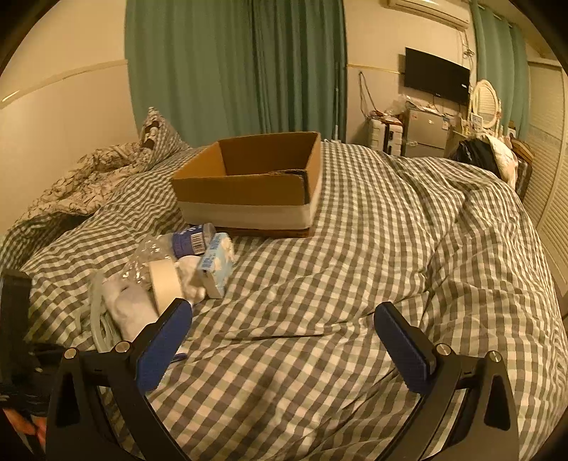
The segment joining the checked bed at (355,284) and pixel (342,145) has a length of 51 cm.
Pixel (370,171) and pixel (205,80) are 134 cm apart.
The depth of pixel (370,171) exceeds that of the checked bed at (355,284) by 24 cm.
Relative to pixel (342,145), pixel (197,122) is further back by 58 cm.
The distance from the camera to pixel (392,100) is 162 cm.
